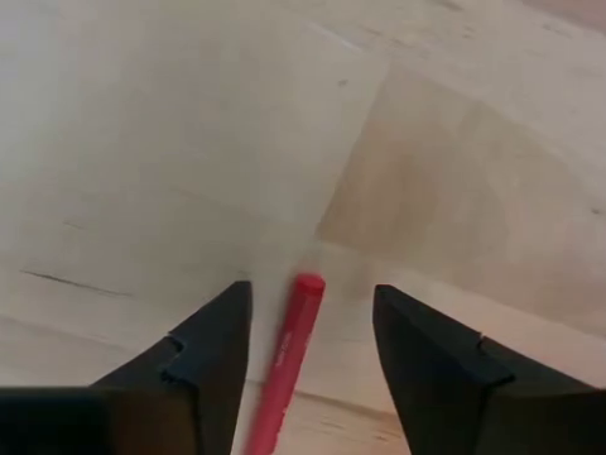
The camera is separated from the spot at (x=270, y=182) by 0.098 meters.
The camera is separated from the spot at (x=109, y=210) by 0.092 meters.
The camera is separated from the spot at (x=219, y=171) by 0.095 meters.
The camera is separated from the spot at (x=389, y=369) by 0.096 meters.
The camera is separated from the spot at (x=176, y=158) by 0.092 meters.
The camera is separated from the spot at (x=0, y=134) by 0.083 meters.
